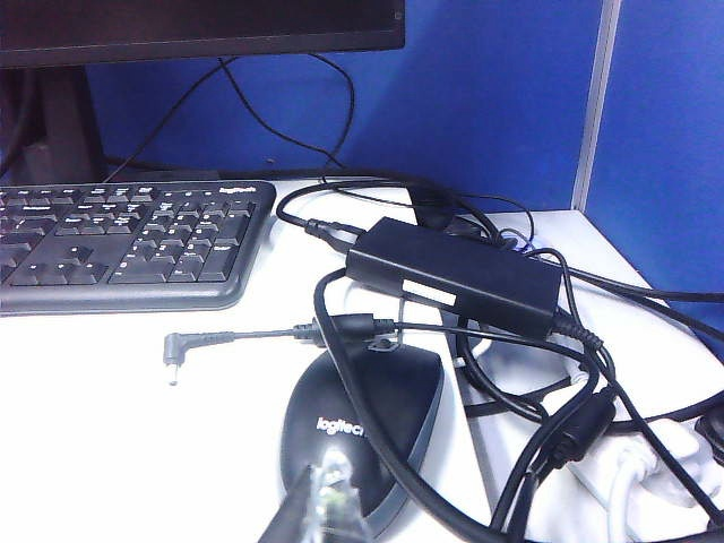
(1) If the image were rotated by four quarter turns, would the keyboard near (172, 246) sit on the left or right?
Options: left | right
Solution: left
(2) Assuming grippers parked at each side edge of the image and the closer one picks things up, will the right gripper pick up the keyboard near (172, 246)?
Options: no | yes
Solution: no
